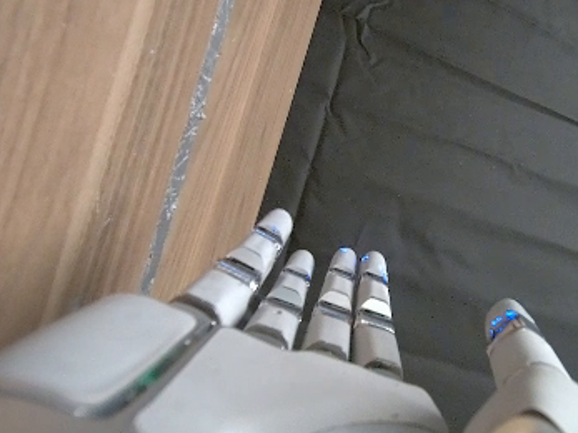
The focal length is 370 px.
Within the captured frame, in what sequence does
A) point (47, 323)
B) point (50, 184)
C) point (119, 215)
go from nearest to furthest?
point (50, 184) → point (47, 323) → point (119, 215)

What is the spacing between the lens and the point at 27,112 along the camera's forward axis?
16.6 cm

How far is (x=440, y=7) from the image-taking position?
52.2 cm

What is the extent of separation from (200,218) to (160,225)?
0.07m

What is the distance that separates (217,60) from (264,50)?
3.97 inches

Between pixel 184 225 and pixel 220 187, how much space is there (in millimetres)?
63

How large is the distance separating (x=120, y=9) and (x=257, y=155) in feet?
0.88

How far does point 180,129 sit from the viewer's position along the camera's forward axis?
27.3 cm

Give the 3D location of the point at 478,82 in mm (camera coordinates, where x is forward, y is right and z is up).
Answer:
(507, 271, 179)

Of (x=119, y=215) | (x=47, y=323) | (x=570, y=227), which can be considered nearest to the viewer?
(x=47, y=323)

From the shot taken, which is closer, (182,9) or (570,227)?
(182,9)

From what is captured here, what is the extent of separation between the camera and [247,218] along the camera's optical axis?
487mm

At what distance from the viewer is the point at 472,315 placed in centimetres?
48.5

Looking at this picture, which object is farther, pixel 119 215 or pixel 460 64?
pixel 460 64

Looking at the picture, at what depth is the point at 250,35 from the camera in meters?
0.34

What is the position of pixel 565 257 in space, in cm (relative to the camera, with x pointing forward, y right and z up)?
(47.0, 40.6, -5.2)

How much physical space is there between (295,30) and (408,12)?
18.1cm

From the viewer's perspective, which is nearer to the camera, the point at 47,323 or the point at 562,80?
the point at 47,323

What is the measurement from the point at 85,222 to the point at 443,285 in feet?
1.42

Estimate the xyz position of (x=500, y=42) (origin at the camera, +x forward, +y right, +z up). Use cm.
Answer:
(50.7, 30.3, 23.2)

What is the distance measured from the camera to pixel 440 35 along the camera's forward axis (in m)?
0.52

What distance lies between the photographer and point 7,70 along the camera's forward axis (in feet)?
0.51

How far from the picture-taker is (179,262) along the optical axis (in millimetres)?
328
